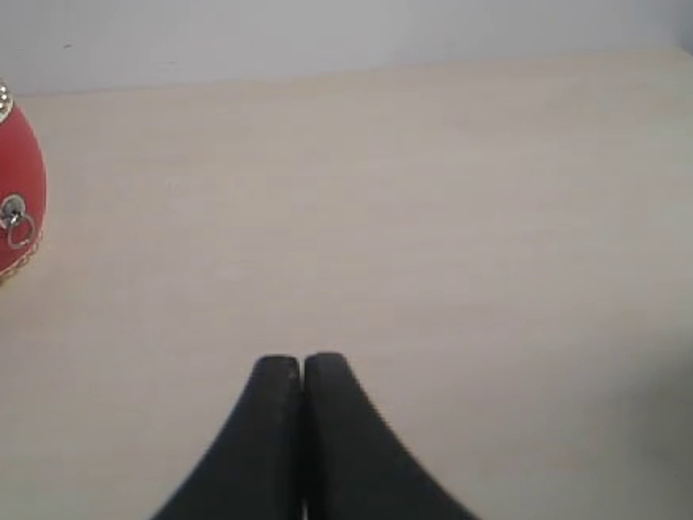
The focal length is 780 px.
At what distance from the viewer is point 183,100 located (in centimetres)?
61.9

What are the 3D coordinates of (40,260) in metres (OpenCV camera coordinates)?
(-0.177, 0.001, 0.443)

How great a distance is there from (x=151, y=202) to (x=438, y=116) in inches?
9.24

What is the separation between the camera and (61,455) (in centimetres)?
33.6

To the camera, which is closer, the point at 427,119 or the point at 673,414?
the point at 673,414

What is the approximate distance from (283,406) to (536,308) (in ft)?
1.119

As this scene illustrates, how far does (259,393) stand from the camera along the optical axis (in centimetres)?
10.3

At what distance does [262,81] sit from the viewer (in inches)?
25.50

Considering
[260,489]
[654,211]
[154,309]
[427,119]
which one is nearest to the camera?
[260,489]

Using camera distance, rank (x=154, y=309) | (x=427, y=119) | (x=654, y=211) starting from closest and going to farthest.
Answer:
(x=154, y=309)
(x=654, y=211)
(x=427, y=119)

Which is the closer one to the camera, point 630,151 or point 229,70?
point 630,151

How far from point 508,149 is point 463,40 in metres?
0.157

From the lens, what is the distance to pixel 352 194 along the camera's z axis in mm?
509

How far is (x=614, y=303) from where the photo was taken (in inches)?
16.88

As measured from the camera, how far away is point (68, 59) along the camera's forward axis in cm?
64.7

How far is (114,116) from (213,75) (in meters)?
0.108

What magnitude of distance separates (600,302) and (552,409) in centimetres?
8.7

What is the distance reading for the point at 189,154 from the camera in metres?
0.546

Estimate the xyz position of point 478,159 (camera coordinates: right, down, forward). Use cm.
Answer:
(9.1, -7.0, 54.8)

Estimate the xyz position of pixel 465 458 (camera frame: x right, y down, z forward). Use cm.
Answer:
(5.0, 8.4, 34.6)

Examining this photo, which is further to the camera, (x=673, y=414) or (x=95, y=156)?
(x=95, y=156)

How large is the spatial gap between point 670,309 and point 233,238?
0.791ft

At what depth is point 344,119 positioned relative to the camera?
1.944 feet
